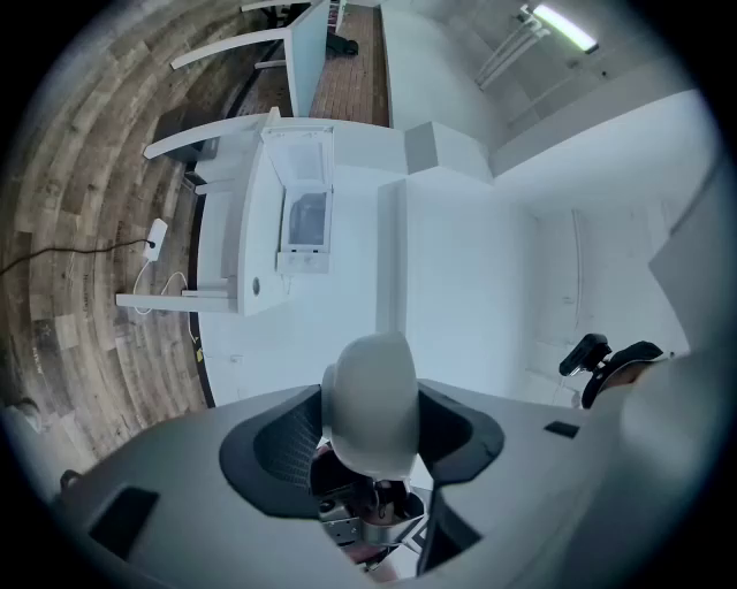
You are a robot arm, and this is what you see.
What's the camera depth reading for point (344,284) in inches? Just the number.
42.7
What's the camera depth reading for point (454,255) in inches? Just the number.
42.4
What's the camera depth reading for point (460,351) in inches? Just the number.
44.9
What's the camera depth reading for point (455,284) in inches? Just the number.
43.0
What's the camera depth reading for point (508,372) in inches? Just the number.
51.9
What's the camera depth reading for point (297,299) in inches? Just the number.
40.5
